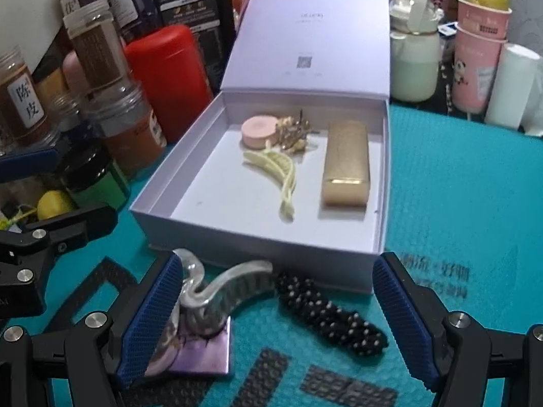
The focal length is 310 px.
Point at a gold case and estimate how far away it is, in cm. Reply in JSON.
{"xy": [346, 169], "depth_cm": 29.4}
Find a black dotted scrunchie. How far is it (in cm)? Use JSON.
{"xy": [330, 314], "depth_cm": 20.7}
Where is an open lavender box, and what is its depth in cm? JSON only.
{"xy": [182, 189], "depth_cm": 34.5}
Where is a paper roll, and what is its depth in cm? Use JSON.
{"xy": [512, 87], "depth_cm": 34.2}
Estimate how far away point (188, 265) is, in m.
0.23
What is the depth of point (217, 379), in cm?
19.6
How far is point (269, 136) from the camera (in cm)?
37.9
